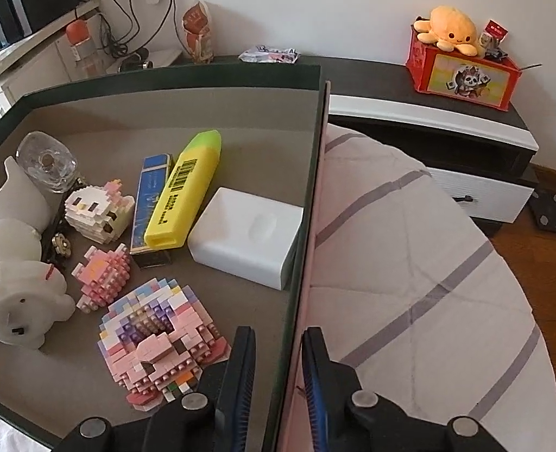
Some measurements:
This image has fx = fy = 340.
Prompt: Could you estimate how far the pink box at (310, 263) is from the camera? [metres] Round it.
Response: 0.12 m

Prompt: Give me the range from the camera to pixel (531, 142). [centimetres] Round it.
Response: 77 cm

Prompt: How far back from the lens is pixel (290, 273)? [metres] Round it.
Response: 0.16 m

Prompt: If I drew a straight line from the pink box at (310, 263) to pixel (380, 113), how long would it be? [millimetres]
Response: 798 mm

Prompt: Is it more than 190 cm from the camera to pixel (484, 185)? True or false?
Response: False

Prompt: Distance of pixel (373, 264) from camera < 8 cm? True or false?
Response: False

